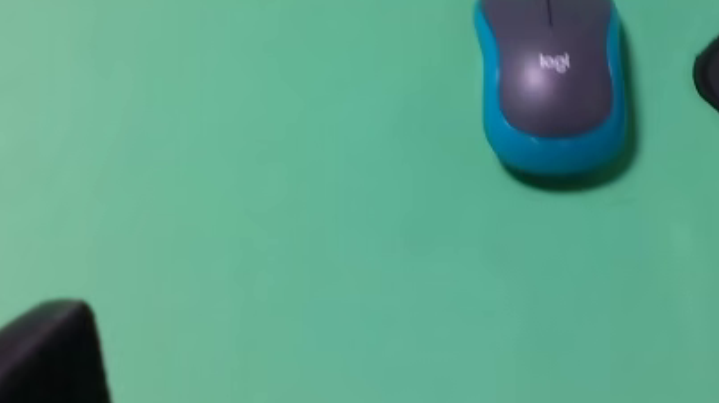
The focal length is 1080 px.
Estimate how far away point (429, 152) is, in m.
0.428
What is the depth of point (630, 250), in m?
0.407
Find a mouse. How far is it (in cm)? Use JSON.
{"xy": [550, 79], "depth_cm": 40.3}
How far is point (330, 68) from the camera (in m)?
0.449
